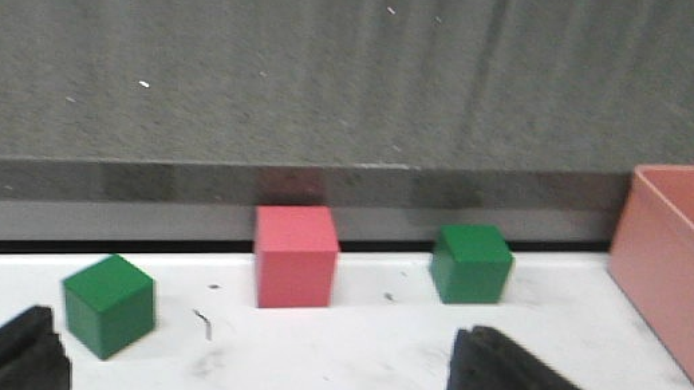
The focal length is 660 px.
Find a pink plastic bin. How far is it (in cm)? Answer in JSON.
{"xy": [654, 247], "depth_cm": 53.6}
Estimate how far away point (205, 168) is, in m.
0.537
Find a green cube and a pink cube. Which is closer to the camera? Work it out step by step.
Green cube: pixel (110, 300), depth ≈ 46.0 cm
Pink cube: pixel (294, 237), depth ≈ 51.5 cm
Depths: 46.0 < 51.5
Closer: green cube
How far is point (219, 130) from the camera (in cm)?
58.2
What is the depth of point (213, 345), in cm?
49.9
